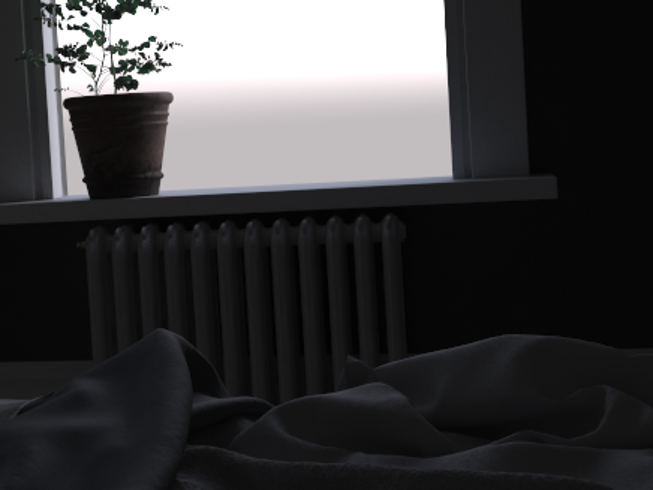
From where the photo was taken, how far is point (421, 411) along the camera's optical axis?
1.81m

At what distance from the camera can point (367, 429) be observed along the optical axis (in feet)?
5.63

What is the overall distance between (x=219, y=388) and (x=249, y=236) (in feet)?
6.96

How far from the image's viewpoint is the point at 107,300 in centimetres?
438

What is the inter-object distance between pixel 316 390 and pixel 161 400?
2.55 m

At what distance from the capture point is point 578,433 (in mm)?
1695

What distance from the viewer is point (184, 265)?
4.42 m

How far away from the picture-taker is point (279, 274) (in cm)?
420

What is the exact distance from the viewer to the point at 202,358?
210 cm

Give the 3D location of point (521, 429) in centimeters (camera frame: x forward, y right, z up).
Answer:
(177, 25, -24)

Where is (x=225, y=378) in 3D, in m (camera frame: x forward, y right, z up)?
(4.26, -0.33, -0.43)

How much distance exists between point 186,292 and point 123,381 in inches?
100

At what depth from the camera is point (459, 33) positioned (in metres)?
4.36

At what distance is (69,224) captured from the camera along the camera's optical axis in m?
4.66

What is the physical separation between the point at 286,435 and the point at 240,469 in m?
0.13

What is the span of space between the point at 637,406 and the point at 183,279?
2.84 metres

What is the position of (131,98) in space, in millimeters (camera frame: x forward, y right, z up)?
(4255, -633, 476)
